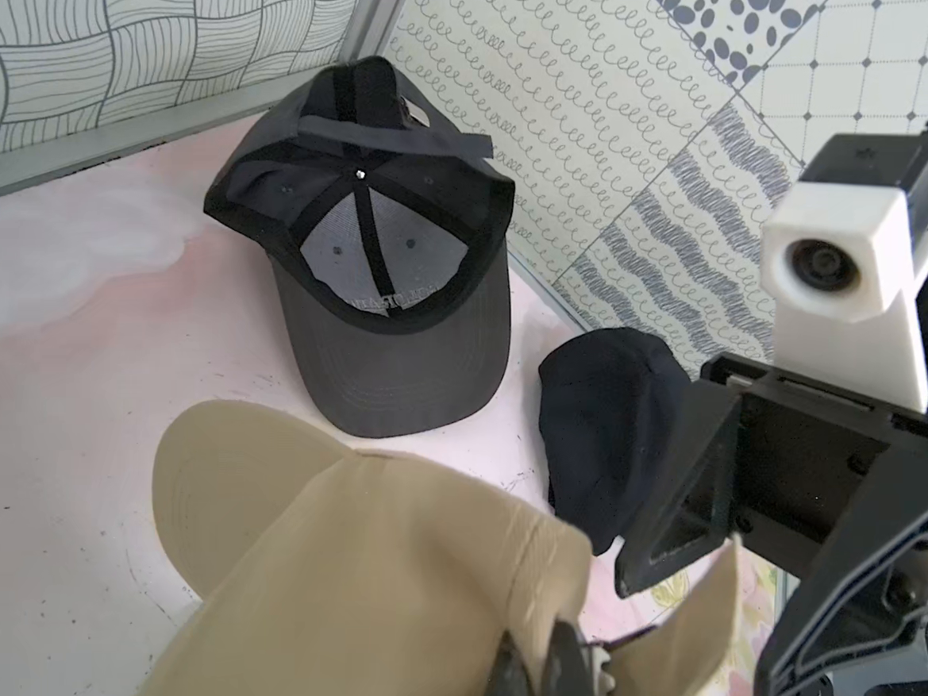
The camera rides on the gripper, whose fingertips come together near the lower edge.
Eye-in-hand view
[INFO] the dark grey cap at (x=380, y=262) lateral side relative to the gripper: left
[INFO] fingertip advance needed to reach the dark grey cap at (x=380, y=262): 40.7 centimetres
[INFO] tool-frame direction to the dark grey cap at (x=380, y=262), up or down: down
